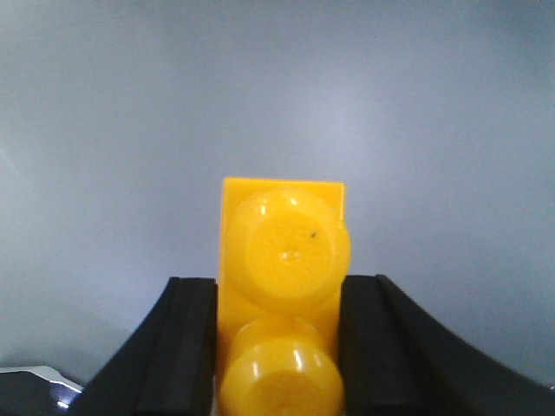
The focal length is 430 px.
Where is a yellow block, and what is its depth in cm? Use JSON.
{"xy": [286, 246], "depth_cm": 9.9}
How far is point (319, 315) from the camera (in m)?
0.109
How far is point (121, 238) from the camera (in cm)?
103.6
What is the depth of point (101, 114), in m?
1.122
